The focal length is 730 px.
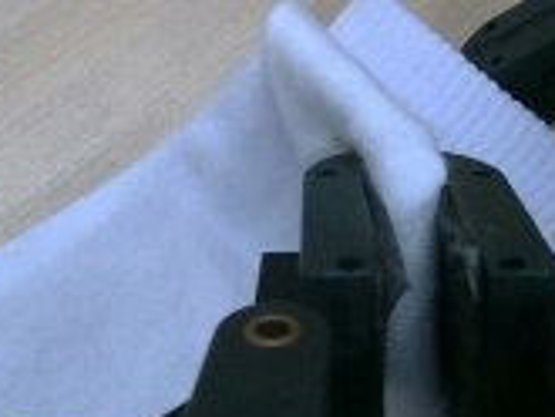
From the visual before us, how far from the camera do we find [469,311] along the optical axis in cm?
7.7

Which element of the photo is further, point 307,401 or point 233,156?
point 233,156

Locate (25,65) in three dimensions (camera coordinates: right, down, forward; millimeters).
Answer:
(-53, -30, 157)

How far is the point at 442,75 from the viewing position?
15.5 centimetres

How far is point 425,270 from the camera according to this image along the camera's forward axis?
0.094 m

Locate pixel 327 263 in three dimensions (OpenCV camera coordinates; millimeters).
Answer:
(6, 6, 79)

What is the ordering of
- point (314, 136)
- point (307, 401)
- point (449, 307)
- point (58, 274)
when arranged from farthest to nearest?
point (58, 274)
point (314, 136)
point (449, 307)
point (307, 401)

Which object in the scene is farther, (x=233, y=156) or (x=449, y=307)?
(x=233, y=156)

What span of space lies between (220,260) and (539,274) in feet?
0.274

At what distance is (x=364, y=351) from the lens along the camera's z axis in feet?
0.258

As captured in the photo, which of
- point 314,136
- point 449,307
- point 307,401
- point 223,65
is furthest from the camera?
point 223,65

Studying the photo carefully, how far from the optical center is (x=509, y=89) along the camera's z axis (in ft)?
0.518

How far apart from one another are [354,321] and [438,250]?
0.84 inches

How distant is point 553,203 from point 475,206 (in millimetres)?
63

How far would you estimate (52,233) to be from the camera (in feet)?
0.475

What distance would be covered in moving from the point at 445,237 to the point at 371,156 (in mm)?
18

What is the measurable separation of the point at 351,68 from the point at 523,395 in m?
0.058

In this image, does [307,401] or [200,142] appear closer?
[307,401]

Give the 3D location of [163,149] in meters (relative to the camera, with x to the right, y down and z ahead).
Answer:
(-0.024, -0.013, 0.157)

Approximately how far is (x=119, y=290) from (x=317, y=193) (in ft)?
0.186

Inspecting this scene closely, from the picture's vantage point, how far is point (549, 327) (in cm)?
6.9

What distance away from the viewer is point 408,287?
9.3cm

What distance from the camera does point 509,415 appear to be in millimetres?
77
